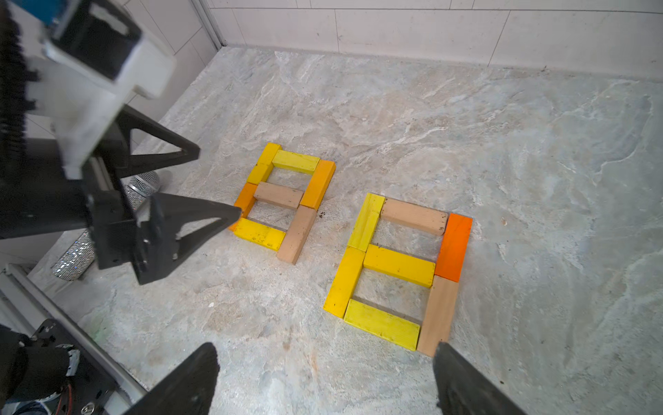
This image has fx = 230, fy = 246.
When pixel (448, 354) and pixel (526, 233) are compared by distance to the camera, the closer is pixel (448, 354).
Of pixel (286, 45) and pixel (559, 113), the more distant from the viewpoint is pixel (286, 45).
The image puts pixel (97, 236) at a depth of 6 in.
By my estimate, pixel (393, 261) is 13 in from the camera.
